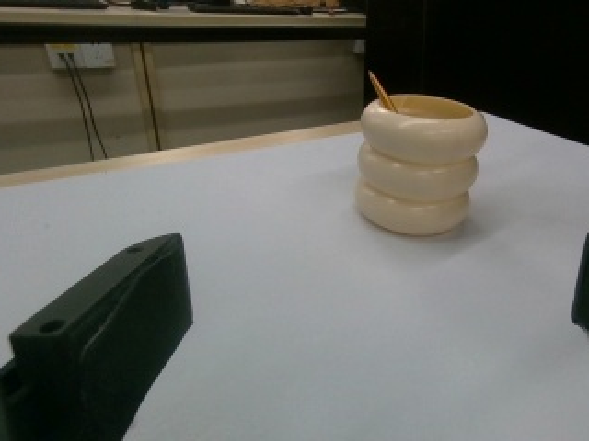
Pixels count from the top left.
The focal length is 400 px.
Q: How much is the width of the cream ribbed holder near (416,162)?
A: 97 millimetres
